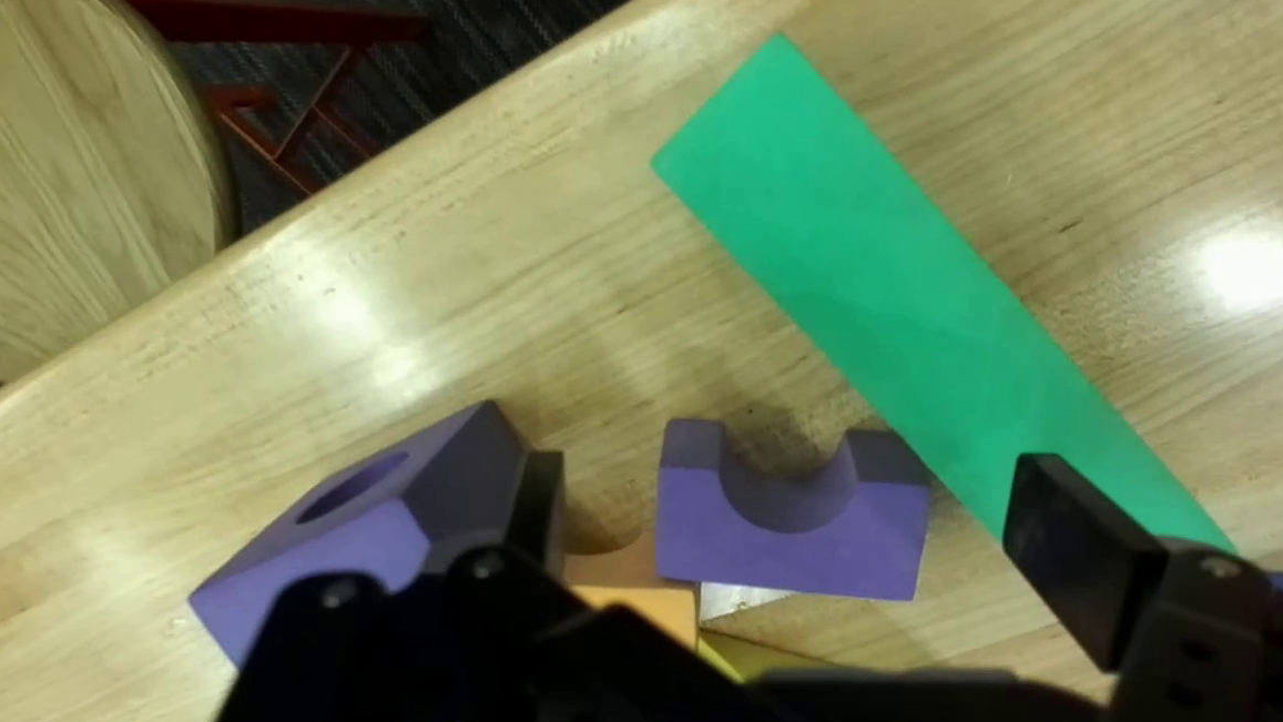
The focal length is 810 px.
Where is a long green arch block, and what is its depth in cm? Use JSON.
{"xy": [903, 281], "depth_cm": 16.9}
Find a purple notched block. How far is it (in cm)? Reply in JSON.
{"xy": [814, 546], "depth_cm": 23.3}
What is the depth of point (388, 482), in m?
0.23
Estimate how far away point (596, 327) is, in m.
0.26
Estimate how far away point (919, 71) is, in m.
0.23
